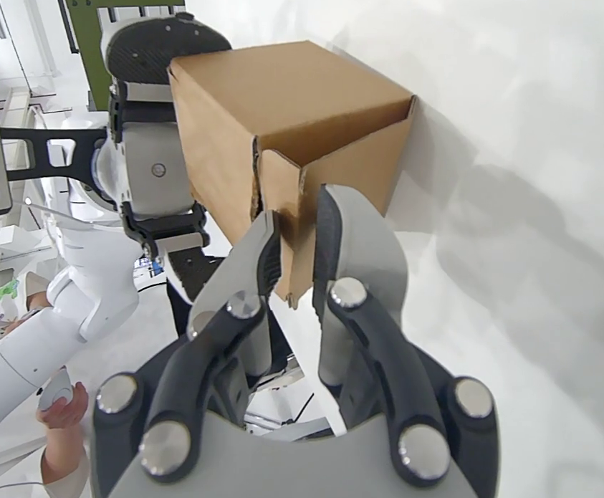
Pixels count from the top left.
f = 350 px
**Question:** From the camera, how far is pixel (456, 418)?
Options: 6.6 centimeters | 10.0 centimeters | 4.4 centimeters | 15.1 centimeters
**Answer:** 6.6 centimeters

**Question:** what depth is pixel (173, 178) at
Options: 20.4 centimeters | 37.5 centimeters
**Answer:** 20.4 centimeters

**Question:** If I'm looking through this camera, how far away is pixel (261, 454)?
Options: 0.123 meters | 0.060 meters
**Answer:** 0.060 meters

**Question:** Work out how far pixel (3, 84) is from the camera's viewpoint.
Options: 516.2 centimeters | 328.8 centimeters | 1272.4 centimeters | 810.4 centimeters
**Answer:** 516.2 centimeters

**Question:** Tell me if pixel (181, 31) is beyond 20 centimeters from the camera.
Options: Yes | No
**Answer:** No

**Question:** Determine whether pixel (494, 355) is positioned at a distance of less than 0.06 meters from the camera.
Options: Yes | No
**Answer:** No

